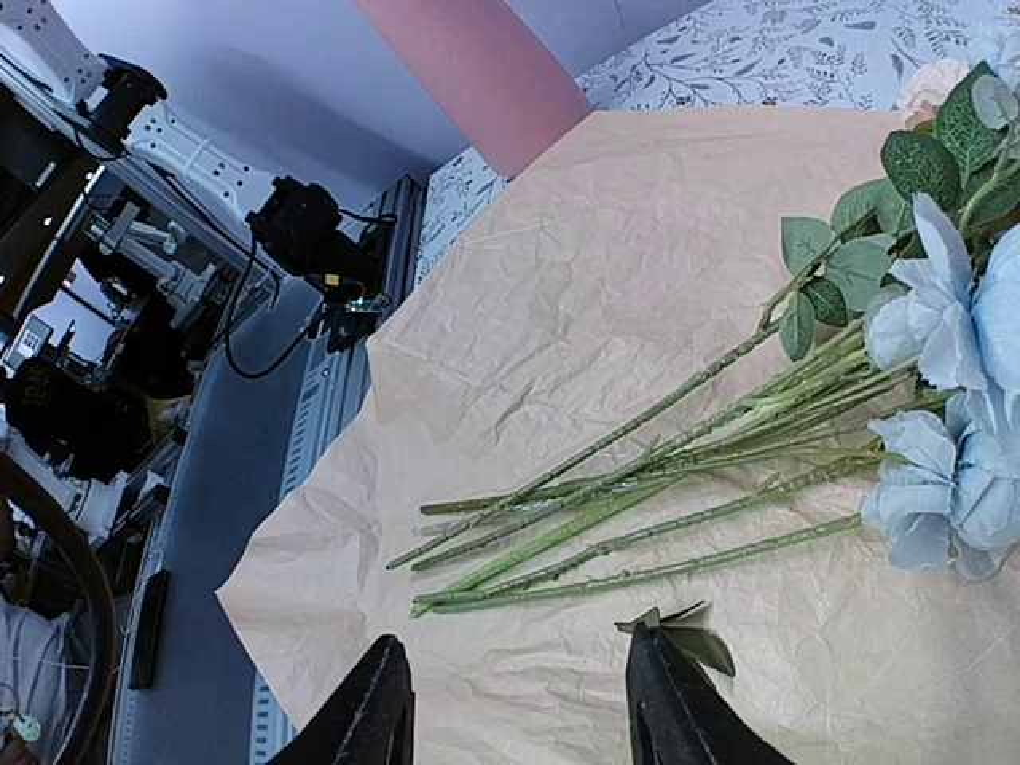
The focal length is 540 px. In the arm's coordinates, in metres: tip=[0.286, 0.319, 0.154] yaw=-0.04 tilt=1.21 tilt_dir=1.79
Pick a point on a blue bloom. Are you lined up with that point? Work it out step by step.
Blue bloom: at (926, 322)
Going straight down, the gripper lands at: (721, 691)
Error right in the picture ~ 0.113 m
Error up in the picture ~ 0.081 m
Picture right, in the arm's axes = (cos(yaw), sin(yaw)) = (cos(-0.04), sin(-0.04)) = (0.999, -0.040)
Picture up, in the arm's axes = (-sin(yaw), cos(yaw)) = (0.040, 0.999)
Move = error right * picture right + error up * picture up = 0.113 * (0.999, -0.040) + 0.081 * (0.040, 0.999) = (0.116, 0.076) m
New position = tip + move = (0.286, 0.319) + (0.116, 0.076) = (0.402, 0.395) m
Length of the move = sqrt(0.116**2 + 0.076**2) = 0.139 m
Lined up (within 0.02 m)? 0.139 >= 0.02, so no
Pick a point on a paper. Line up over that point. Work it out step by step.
Paper: at (625, 262)
Going straight down, the gripper lands at: (721, 691)
Error right in the picture ~ -0.002 m
Error up in the picture ~ 0.250 m
Picture right, in the arm's axes = (cos(yaw), sin(yaw)) = (cos(-0.04), sin(-0.04)) = (0.999, -0.040)
Picture up, in the arm's axes = (-sin(yaw), cos(yaw)) = (0.040, 0.999)
Move = error right * picture right + error up * picture up = -0.002 * (0.999, -0.040) + 0.250 * (0.040, 0.999) = (0.008, 0.250) m
New position = tip + move = (0.286, 0.319) + (0.008, 0.250) = (0.294, 0.569) m
Length of the move = sqrt(0.008**2 + 0.250**2) = 0.250 m
Lined up before moving (within 0.02 m)? 0.250 >= 0.02, so no
